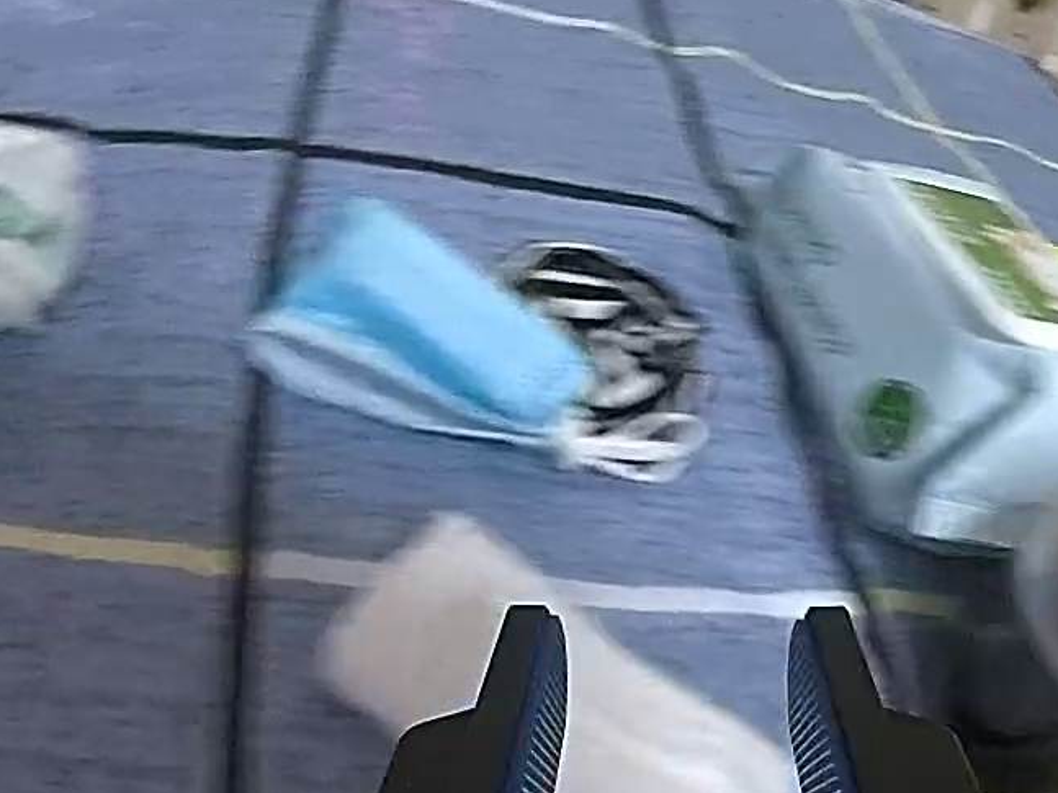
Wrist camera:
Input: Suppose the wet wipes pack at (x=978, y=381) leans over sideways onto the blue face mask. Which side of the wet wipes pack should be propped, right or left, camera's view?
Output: left
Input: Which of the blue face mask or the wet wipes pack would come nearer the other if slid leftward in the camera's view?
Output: the wet wipes pack
